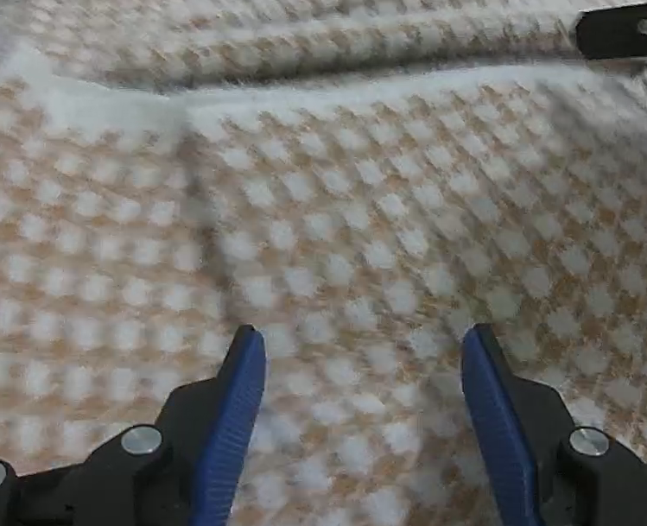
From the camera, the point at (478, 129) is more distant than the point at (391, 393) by 0.040 m.
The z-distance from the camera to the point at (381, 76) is 0.185 m.
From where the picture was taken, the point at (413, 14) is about 0.195 m away.
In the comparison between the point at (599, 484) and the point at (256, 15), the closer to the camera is the point at (599, 484).
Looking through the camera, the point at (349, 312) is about 0.132 m away.
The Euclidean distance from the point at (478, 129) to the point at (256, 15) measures 0.104 m.
